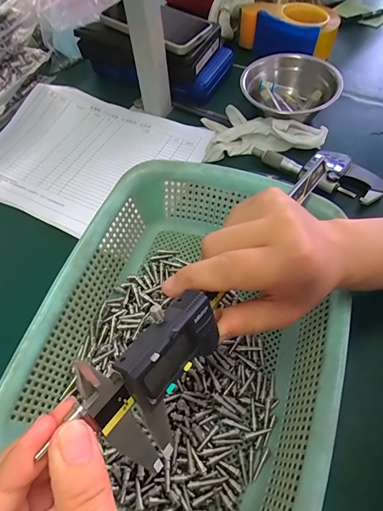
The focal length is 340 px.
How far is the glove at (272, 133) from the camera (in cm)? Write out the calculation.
Edge pixels: (207, 146), (328, 130)
Physical size ≈ 16.8 cm
Size in the image = √((328 - 207)² + (146 - 130)²) = 122 px
Depth = focal length × physical size / size in the image = 340 × 16.8 / 122 = 46.8 cm
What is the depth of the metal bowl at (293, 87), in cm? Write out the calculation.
Edge pixels: (240, 77), (340, 95)
Physical size ≈ 14.3 cm
Size in the image = √((340 - 240)² + (95 - 77)²) = 102 px
Depth = focal length × physical size / size in the image = 340 × 14.3 / 102 = 47.7 cm
